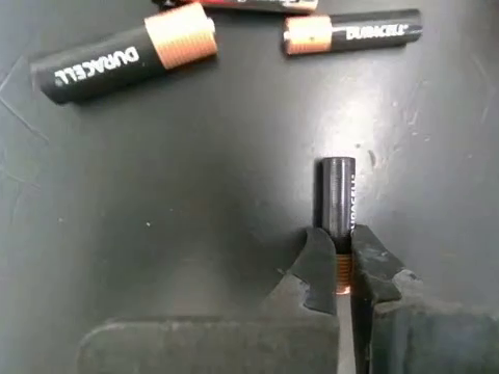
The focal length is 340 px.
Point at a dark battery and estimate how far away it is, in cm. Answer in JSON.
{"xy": [93, 69], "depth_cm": 8.8}
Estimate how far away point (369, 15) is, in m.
0.105
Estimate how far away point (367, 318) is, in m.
0.067
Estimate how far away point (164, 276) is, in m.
0.104
